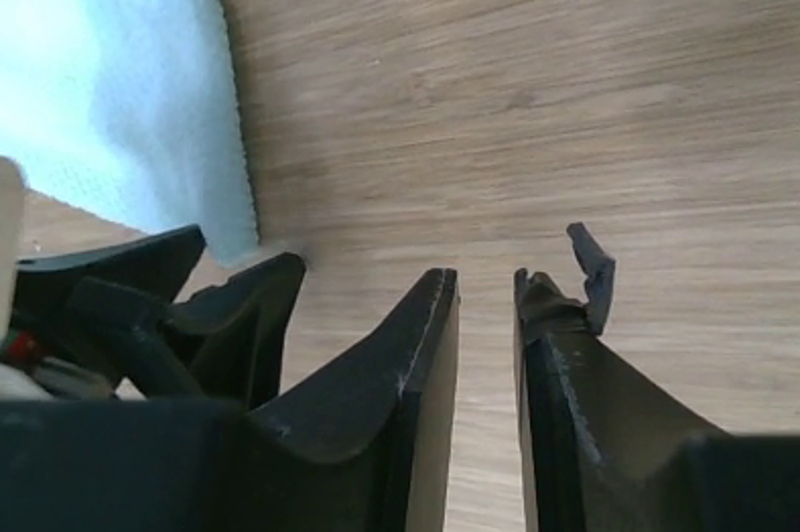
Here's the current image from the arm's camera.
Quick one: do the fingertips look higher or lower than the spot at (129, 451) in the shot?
higher
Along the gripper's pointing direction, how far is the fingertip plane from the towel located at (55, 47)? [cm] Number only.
16.0
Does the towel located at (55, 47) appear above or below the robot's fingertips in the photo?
above
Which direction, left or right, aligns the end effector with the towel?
left
